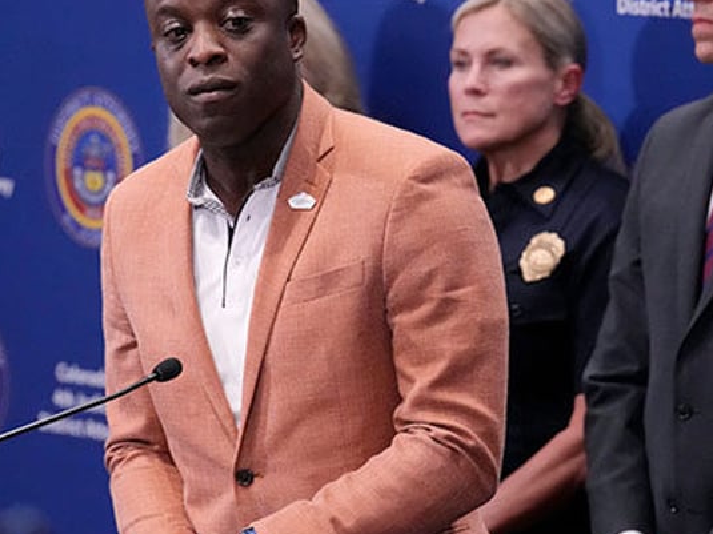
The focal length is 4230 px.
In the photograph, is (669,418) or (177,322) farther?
(669,418)

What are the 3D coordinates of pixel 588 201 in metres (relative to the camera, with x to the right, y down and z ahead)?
(0.48, -0.14, 8.78)

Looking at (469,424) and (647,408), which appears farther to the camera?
(647,408)

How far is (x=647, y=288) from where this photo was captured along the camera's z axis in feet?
26.0

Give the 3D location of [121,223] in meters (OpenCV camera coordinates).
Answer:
(-0.36, -0.07, 6.49)

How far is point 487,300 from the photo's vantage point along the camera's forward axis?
6.01 meters

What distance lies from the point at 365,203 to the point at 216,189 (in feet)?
1.24

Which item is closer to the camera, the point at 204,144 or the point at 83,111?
the point at 204,144

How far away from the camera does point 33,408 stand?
39.3ft

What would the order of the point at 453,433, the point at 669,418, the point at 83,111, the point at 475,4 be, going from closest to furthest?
the point at 453,433 → the point at 669,418 → the point at 475,4 → the point at 83,111

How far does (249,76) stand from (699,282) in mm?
1866

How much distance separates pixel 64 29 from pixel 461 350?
233 inches

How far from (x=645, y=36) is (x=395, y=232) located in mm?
3274

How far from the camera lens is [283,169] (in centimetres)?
622

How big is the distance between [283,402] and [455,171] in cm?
42

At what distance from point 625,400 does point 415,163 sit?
208 cm

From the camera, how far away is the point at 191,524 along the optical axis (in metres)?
6.29

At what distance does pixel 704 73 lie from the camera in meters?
8.97

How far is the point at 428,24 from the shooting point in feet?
32.7

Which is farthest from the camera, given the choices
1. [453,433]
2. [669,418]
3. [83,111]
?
[83,111]

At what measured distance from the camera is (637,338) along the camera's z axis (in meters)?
8.08

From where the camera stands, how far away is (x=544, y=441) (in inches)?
347

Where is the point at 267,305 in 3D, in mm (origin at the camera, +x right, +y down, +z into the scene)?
(-128, 55, 6050)
